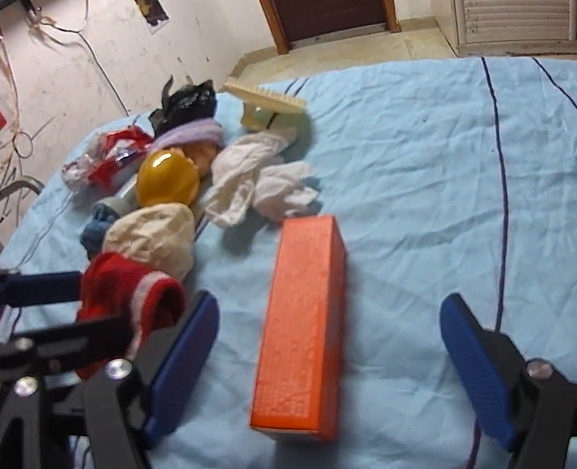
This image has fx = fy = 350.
Prompt: How much distance separates the camera from the orange box at pixel [303, 332]? Roughly is fine.
Response: 12 centimeters

Prompt: Please tell me the depth of the tablecloth at pixel [437, 194] as seen from the camera. Roughly is fine.
Response: 17 centimeters

Prompt: Is point [379, 418] farther from the camera than point [439, 158], or is it the other way around?
Response: point [439, 158]

